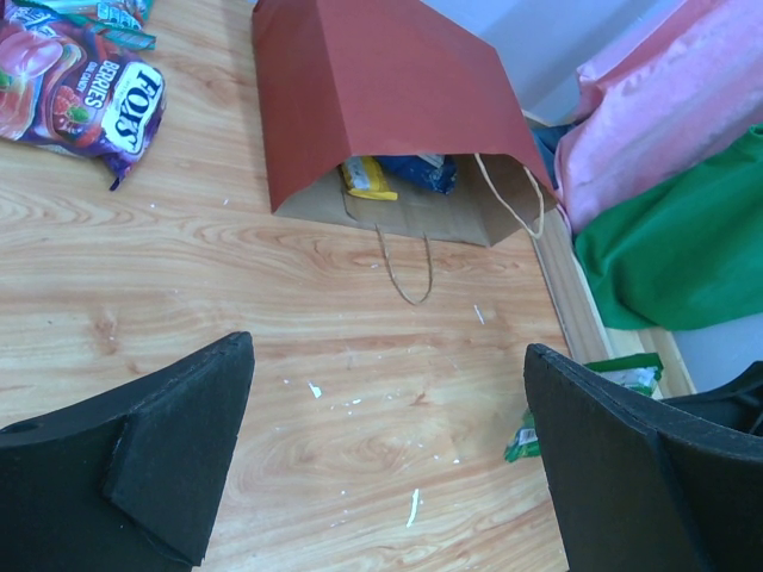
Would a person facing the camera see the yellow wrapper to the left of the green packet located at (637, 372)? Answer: no
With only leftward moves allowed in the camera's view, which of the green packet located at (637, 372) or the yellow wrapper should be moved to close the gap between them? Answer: the green packet
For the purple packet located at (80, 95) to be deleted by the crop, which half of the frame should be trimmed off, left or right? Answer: left
